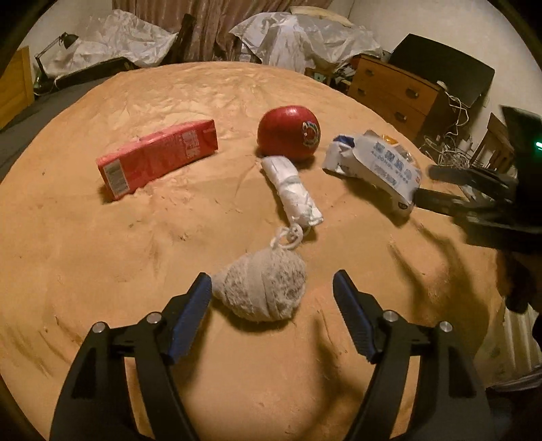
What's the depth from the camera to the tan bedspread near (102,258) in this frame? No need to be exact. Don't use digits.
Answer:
Eleven centimetres
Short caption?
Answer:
Household items scattered on a bed
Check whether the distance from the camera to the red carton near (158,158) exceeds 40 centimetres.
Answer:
No
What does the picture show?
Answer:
Dark gripper fingers reach toward a balled-up grey cloth on a tan bedspread, with a red box, a dark red rounded object and other small items lying beyond it.
